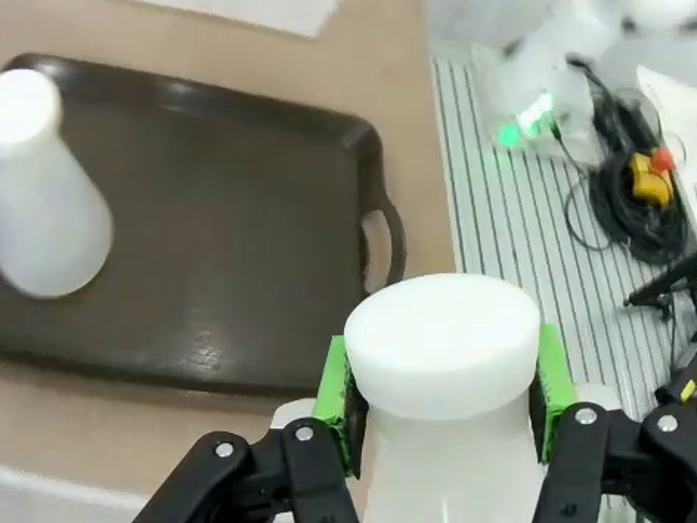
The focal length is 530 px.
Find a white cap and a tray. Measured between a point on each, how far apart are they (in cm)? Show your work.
White cap: at (442, 346), depth: about 12.0 cm
Tray: at (241, 194), depth: about 45.9 cm
Offset across the image: about 17.3 cm
Depth offset = 45.9 - 12.0 = 33.9 cm
Total distance = sqrt(offset across the image^2 + depth offset^2) = sqrt(17.3^2 + 33.9^2) = 38.1 cm
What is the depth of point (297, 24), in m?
0.581
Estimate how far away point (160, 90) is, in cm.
45.3
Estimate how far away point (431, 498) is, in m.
0.126
